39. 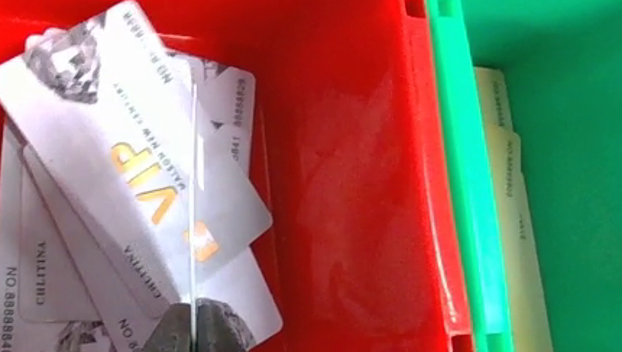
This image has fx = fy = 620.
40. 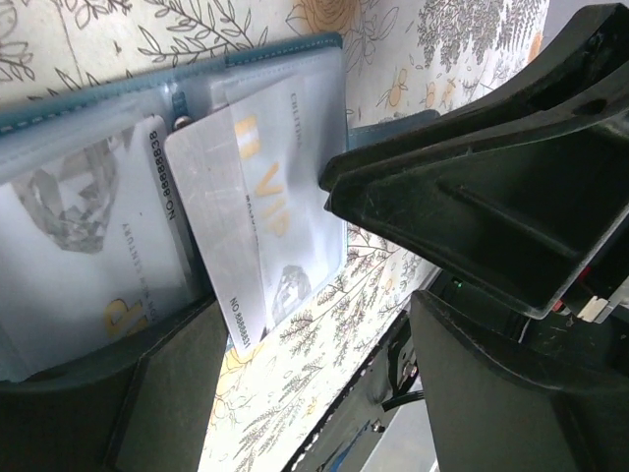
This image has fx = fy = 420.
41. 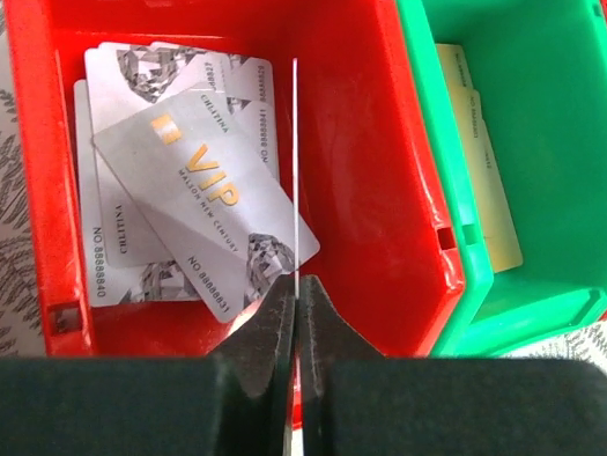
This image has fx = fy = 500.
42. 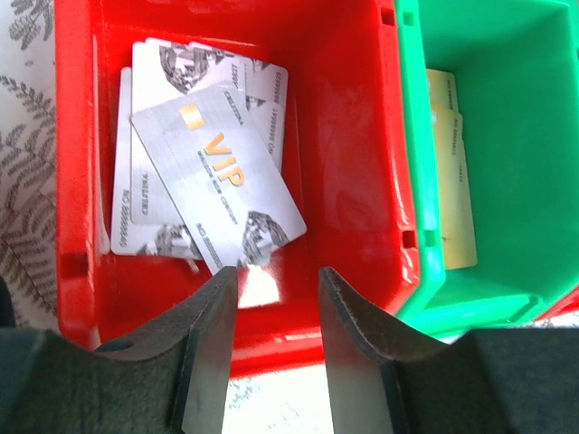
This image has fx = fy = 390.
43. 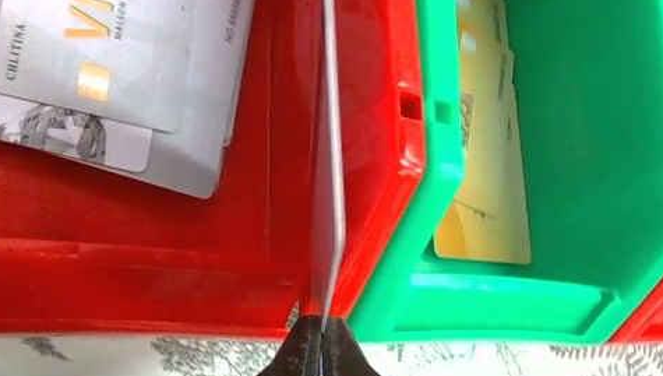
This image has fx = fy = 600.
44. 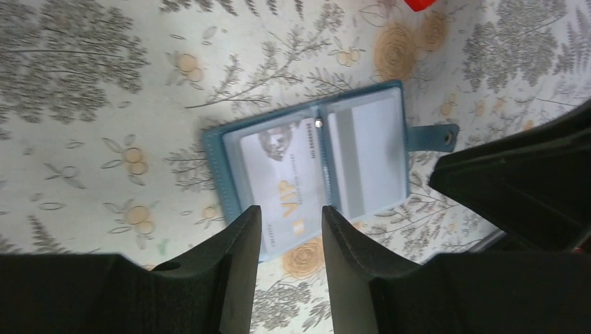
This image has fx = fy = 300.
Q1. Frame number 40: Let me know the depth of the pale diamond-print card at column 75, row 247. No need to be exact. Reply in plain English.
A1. The depth is 93 mm.

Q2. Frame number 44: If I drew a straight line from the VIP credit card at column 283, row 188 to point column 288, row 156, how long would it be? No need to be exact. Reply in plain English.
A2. The distance is about 22 mm.

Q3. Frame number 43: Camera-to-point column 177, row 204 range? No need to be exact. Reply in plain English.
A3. Around 197 mm.

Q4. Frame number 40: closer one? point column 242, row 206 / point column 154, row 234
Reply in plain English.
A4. The nearer one is point column 154, row 234.

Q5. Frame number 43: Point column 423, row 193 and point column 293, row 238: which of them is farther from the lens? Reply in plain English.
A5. My answer is point column 293, row 238.

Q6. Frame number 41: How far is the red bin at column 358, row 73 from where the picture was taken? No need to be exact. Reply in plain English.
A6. It's 179 mm away.

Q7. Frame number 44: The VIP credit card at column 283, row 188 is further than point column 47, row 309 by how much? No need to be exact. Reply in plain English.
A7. Estimated 172 mm.

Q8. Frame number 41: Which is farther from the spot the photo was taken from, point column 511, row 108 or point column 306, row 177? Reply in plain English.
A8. That would be point column 511, row 108.

